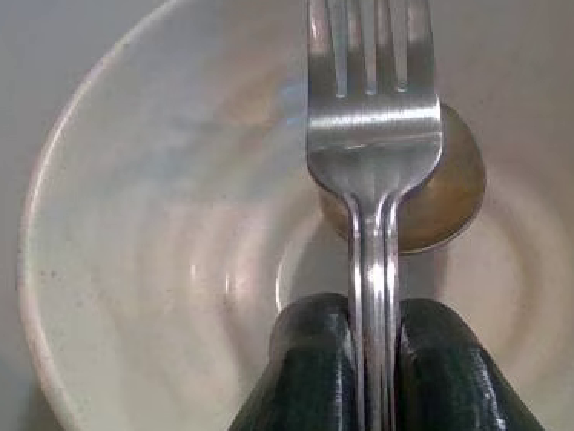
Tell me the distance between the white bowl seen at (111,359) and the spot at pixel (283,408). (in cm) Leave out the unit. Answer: 7.5
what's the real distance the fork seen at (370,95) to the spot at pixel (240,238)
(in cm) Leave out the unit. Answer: 6.3
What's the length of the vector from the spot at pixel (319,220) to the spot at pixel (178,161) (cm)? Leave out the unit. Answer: 4.1
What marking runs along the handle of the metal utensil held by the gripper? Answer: Lengthwise grooves.
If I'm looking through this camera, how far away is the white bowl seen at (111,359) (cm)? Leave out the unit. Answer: 13.1
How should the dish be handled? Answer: Gently, without knocking or dropping it.
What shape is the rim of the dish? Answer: The rim of the dish is round.
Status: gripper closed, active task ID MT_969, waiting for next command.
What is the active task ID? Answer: MT_969
